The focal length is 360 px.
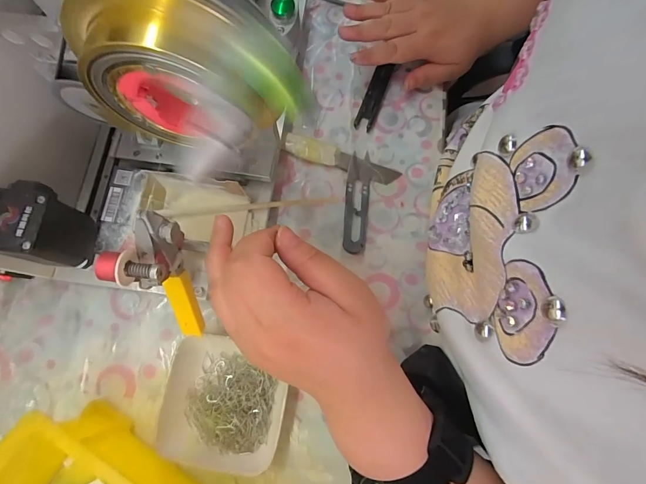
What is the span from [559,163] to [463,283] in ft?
0.333

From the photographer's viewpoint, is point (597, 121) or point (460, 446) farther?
point (460, 446)

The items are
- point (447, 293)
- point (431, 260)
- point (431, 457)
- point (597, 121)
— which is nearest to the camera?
point (597, 121)

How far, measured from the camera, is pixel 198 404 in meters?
0.295

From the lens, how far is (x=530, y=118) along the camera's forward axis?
0.715ft

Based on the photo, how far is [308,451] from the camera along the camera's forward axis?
292 mm

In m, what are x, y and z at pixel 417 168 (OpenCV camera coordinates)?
(0.095, -0.074, 0.355)

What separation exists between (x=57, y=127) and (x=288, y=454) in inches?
12.70

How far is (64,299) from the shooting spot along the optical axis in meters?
0.326

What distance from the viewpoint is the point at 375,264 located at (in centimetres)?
33.2

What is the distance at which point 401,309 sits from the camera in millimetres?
320

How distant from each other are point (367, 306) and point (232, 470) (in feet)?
0.613

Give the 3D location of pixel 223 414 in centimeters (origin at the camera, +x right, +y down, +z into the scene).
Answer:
(-8.1, 14.0, 28.8)

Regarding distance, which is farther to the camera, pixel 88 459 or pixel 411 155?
pixel 411 155

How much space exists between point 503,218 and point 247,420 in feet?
0.800

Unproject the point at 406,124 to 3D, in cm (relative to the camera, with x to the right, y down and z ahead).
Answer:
(8.5, -12.1, 36.5)

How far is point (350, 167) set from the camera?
348 millimetres

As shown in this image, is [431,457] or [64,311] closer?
[431,457]

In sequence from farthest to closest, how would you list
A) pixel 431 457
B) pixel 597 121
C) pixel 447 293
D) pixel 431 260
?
pixel 431 260
pixel 447 293
pixel 431 457
pixel 597 121

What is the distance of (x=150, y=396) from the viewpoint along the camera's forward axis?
30.2cm

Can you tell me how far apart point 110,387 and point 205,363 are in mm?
83

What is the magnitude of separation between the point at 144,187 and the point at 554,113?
290 mm

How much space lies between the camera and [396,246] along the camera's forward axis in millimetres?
335
